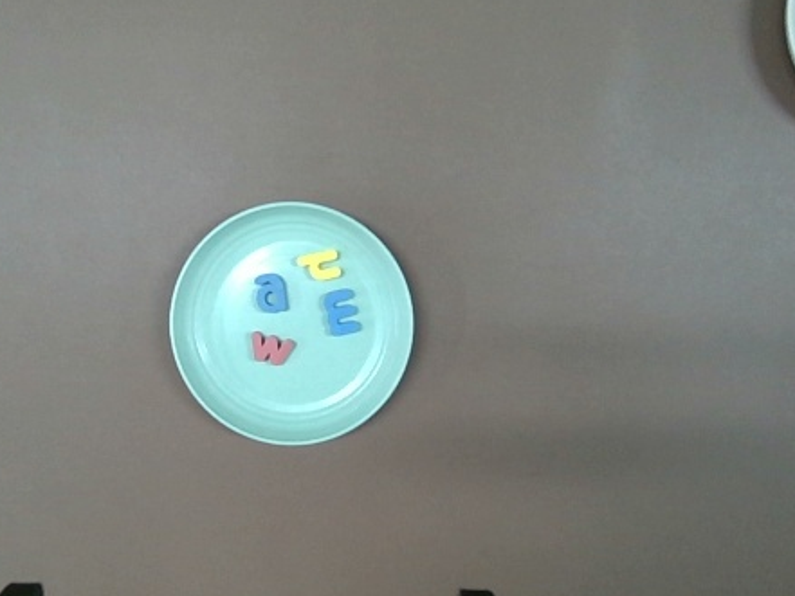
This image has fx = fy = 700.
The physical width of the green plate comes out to 19.8 cm.
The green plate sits 59.0 cm from the camera.
